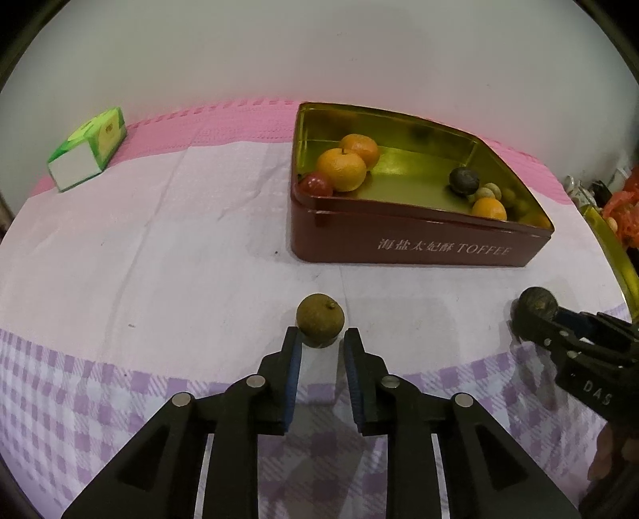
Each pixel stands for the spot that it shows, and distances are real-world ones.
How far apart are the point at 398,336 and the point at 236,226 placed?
0.134m

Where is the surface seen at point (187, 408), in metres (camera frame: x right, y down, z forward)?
(-0.042, 0.044, 0.061)

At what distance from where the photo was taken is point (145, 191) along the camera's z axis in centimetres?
19.2

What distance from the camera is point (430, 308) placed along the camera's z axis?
149 mm

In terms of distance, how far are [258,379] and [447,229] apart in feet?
0.438

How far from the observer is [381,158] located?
252 mm

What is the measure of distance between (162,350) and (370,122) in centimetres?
29.0

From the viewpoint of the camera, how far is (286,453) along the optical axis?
0.309 ft

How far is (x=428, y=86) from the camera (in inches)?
12.30

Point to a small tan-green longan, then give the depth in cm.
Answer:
(320, 323), 11.5 cm

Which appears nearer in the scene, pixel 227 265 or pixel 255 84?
pixel 227 265

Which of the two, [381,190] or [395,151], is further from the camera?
[395,151]

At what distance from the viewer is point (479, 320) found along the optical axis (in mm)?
146

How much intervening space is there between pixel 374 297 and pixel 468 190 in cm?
17.4

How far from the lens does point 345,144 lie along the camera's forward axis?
20.7cm

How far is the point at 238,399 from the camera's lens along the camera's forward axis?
0.222 ft

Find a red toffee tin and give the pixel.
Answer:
(420,251)

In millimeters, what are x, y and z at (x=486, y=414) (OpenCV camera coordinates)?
(53, 46, 54)

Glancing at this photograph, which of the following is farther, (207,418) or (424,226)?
(424,226)
